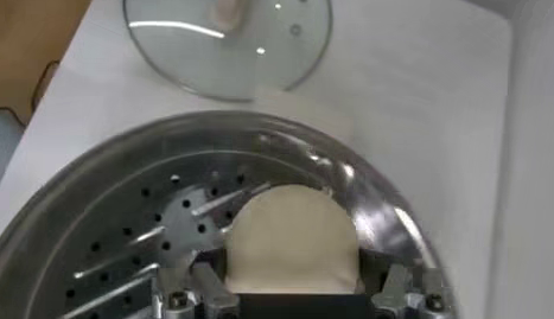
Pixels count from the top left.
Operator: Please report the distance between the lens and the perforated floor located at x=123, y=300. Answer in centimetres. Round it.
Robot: I'd estimate 28cm.
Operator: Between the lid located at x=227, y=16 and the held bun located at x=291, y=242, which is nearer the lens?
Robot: the held bun
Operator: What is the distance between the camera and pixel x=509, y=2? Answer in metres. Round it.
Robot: Roughly 0.67m.
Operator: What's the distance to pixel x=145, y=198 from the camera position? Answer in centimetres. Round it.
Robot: Estimated at 30cm.
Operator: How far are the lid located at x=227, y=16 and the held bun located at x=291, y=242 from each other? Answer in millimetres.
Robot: About 369mm, straight-line.
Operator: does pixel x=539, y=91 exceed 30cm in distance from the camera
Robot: yep
